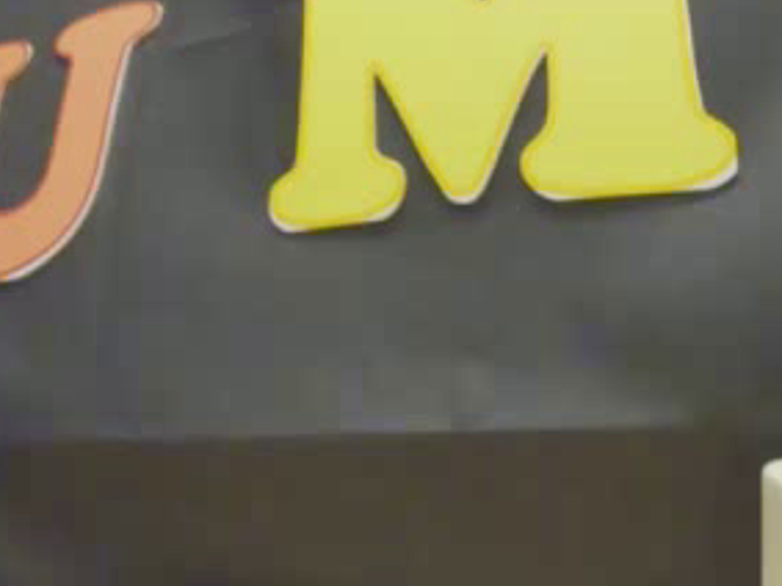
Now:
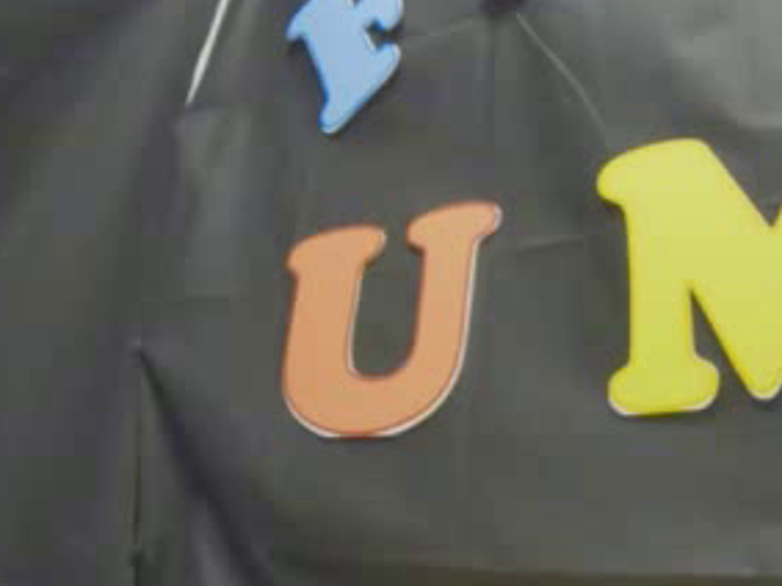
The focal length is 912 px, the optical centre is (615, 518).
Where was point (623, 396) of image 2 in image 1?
[286, 207]
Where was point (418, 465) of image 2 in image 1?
[46, 313]
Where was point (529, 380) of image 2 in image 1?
[178, 197]
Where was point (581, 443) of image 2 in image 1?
[241, 272]
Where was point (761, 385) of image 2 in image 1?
[459, 186]
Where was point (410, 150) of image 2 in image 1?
out of view
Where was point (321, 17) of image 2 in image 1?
out of view
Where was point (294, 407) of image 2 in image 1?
out of view
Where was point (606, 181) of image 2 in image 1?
out of view
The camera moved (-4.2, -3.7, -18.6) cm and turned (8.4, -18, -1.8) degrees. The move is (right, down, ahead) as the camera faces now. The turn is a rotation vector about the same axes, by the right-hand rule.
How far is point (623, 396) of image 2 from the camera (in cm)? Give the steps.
Same point in image 1: (286, 207)
Lens distortion: too large to triangulate
Estimated depth ≈ 90.9 cm
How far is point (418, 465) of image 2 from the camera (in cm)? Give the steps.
Same point in image 1: (46, 313)
Lens distortion: too large to triangulate
Estimated depth ≈ 102.5 cm
